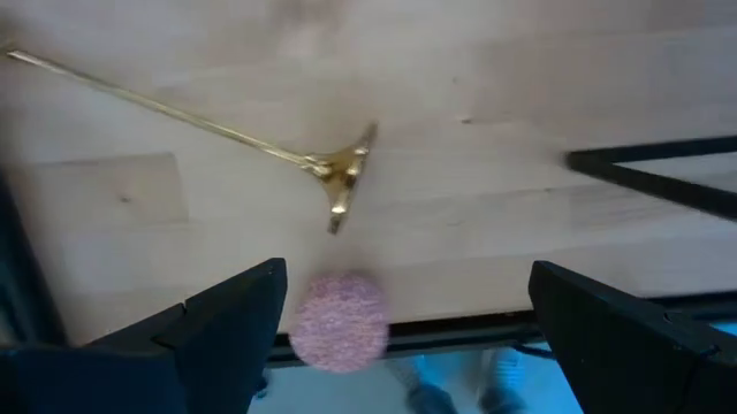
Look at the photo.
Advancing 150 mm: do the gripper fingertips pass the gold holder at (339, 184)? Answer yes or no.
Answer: yes
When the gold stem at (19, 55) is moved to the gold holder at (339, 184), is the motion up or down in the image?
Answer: down
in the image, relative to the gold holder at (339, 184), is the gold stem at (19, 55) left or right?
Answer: left
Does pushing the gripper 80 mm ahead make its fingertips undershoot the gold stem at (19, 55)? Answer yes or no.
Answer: yes
